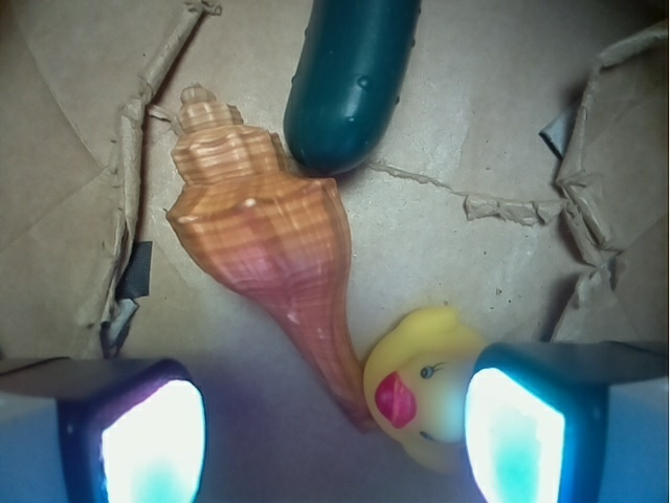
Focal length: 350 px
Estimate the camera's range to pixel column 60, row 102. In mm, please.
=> Around 83 mm.
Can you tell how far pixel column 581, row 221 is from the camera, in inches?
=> Maybe 3.3 in.
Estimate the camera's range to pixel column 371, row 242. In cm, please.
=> It's 8.5 cm away.
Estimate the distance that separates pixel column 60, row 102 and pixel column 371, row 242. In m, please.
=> roughly 0.088 m
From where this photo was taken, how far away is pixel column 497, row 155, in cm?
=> Around 8.5 cm.
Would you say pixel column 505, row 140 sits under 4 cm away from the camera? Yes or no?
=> No.
